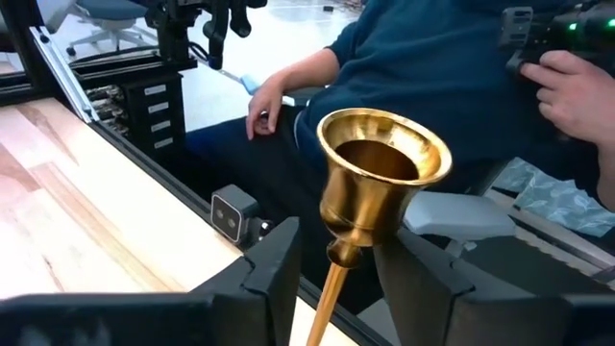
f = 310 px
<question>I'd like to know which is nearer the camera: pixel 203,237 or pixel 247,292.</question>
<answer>pixel 247,292</answer>
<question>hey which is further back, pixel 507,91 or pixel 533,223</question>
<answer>pixel 533,223</answer>
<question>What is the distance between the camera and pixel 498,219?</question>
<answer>51.7 cm</answer>
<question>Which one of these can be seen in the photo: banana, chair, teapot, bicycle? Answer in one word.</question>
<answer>Chair</answer>
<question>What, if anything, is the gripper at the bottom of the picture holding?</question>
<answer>It is holding a shiny gold candlestick-like object with a cup-shaped top.</answer>
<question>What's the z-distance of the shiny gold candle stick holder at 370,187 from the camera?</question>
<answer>7.2 cm</answer>
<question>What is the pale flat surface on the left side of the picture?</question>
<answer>A wooden tabletop</answer>
